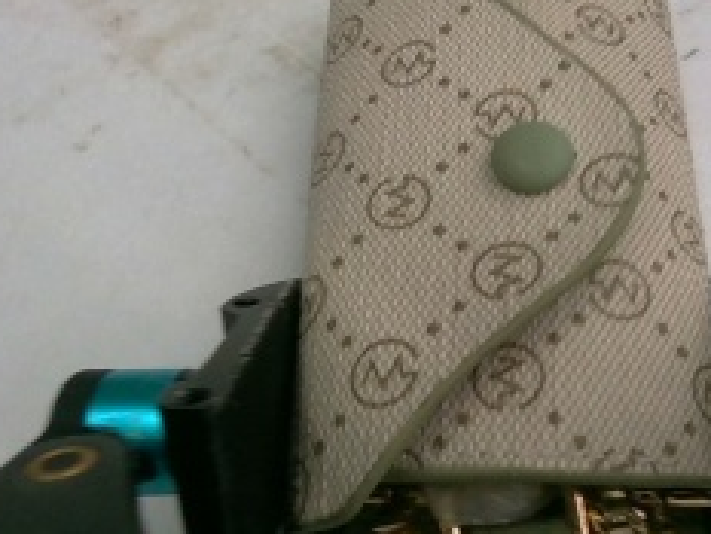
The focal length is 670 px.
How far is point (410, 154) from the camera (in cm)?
8.7
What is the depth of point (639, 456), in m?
0.078
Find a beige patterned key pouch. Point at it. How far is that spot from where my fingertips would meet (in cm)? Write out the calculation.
Where the fingertips would meet: pixel (506, 401), depth ≈ 11.2 cm
Beige patterned key pouch: pixel (520, 447), depth ≈ 7.8 cm
Forward = object depth - fingertip depth = 7.8 - 11.2 = -3.4 cm
Right of the fingertips ≈ -0.1 cm
Down from the fingertips ≈ 0.3 cm
Total distance = √(forward² + right² + down²) = √((-3.4)² + (-0.1)² + 0.3²) = 3.4 cm
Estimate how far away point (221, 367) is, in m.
0.070
